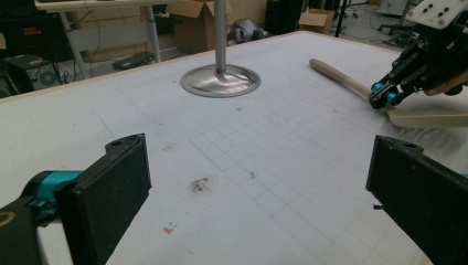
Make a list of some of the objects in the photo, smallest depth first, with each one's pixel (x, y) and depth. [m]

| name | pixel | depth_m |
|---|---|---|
| metal stand | [220, 80] | 0.438 |
| black computer tower | [4, 87] | 1.197 |
| black computer tower | [25, 73] | 1.321 |
| metal stand | [77, 57] | 1.708 |
| metal stand | [152, 31] | 1.908 |
| cardboard box | [194, 29] | 2.236 |
| cardboard box | [317, 21] | 2.456 |

